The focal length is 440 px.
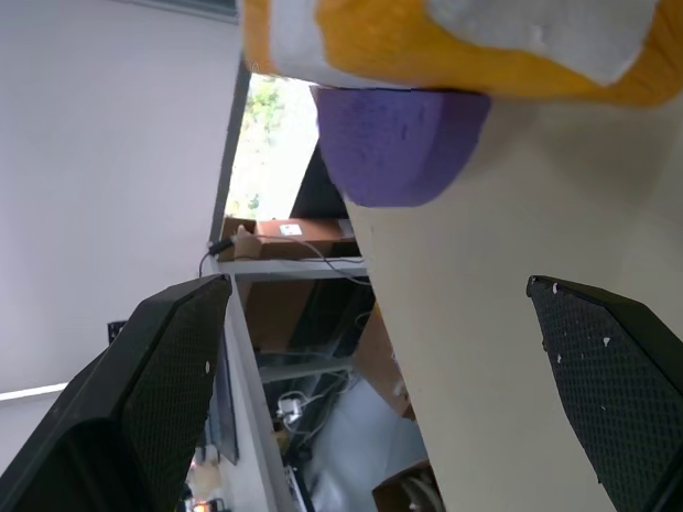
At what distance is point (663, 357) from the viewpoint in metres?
0.07

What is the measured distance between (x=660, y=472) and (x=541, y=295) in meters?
0.04

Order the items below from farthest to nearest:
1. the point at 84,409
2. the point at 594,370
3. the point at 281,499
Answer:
the point at 281,499
the point at 594,370
the point at 84,409

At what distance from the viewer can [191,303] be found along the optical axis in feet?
0.26

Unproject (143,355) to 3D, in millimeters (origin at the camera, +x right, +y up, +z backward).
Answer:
(-29, -15, -64)

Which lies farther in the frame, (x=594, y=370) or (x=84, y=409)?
(x=594, y=370)

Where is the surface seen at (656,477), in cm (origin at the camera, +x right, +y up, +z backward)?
(4.7, -3.3, -6.4)

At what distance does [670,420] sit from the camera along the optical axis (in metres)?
0.06

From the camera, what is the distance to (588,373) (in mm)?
80

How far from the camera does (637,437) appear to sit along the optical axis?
0.07 meters

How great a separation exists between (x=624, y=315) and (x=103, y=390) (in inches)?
3.30

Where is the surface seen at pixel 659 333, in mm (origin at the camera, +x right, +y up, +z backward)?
(52, -13, -70)

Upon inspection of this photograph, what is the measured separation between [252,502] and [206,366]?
0.94 m

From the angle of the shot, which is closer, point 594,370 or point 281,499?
point 594,370

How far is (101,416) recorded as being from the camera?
57 millimetres

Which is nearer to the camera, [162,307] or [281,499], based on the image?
[162,307]

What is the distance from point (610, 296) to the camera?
0.268 feet

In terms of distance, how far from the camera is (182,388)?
73 millimetres

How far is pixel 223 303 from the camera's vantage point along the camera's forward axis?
9.7 cm

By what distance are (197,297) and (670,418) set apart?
0.260 ft

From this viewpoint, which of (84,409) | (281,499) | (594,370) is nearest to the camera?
(84,409)

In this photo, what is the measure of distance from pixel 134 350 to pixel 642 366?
0.08 meters

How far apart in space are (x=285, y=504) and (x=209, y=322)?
0.86 metres
